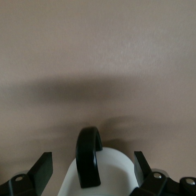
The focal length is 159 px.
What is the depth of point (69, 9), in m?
0.170
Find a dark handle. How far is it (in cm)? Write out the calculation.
Position in the image: (88, 161)
Edges: (89, 127), (89, 187)
Apparent size = 187 - 127 = 60 px
True size: about 5.0 cm
Depth = focal length * true size / apparent size = 159 * 5.0 / 60 = 13.2 cm
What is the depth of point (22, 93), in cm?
18.6
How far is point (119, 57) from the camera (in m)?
0.177
